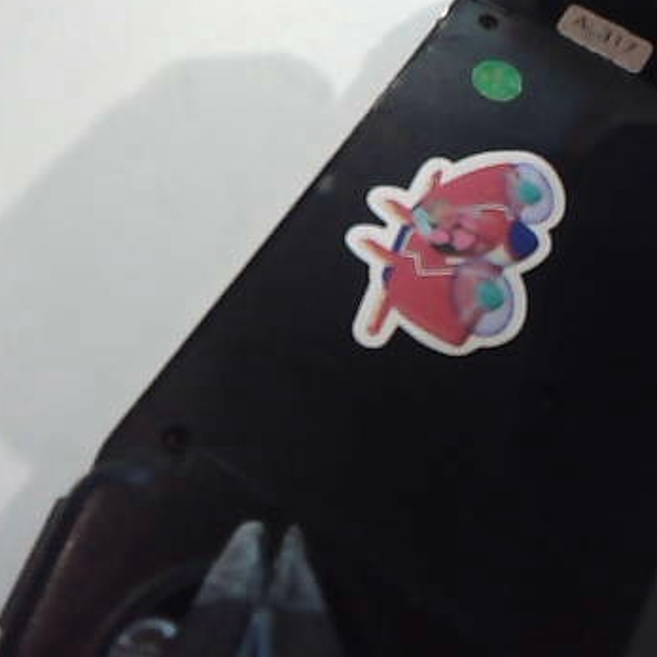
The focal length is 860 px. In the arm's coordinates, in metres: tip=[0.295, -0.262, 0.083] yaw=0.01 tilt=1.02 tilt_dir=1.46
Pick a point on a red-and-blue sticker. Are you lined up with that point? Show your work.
Red-and-blue sticker: at (453, 248)
Where the gripper would land, going straight down: (228, 608)
Gap right in the image ~ 0.032 m
Gap up in the image ~ 0.056 m
Image right, in the arm's axes = (cos(yaw), sin(yaw)) = (cos(0.01), sin(0.01)) = (1.000, 0.010)
Image up, in the arm's axes = (-sin(yaw), cos(yaw)) = (-0.010, 1.000)
Move = gap right * image right + gap up * image up = 0.032 * (1.000, 0.010) + 0.056 * (-0.010, 1.000) = (0.031, 0.056) m
Goal = tip + move = (0.295, -0.262) + (0.031, 0.056) = (0.326, -0.206) m
Distance to move = sqrt(0.031**2 + 0.056**2) = 0.064 m
Lined up (within 0.02 m)? 0.064 >= 0.02, so no
